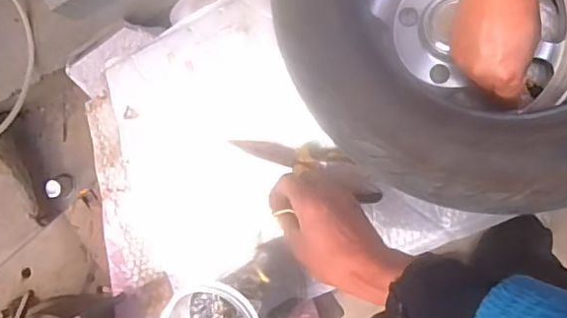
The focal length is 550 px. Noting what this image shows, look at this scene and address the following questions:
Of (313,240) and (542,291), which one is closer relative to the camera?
(542,291)

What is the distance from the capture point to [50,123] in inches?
53.79

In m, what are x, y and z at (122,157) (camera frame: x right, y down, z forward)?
(-0.204, -0.004, 0.716)

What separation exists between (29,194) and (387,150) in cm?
108.5

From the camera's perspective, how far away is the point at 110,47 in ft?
3.643

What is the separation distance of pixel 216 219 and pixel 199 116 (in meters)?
0.129

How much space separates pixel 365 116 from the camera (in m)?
0.462

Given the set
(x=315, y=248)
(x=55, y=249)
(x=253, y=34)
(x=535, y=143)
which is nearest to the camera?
(x=535, y=143)

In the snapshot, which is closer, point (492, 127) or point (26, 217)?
point (492, 127)

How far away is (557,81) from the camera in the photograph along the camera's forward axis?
0.539 m

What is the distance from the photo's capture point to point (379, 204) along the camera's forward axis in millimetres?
636

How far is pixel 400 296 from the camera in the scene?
1.486ft

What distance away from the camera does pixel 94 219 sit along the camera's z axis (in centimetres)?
73.7

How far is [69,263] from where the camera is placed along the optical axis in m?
0.755

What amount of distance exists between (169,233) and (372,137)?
34.0 centimetres

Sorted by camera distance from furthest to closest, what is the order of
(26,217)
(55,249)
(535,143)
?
(26,217) > (55,249) > (535,143)

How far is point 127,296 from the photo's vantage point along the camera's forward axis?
0.697 meters

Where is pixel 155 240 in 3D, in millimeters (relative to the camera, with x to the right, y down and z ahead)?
(-158, 101, 701)

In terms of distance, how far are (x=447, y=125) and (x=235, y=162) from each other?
0.987 feet

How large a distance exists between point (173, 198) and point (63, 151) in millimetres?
754

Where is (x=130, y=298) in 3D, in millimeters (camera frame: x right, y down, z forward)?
(-186, 171, 698)

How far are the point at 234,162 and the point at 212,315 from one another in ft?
0.645

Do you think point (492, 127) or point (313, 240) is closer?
point (492, 127)
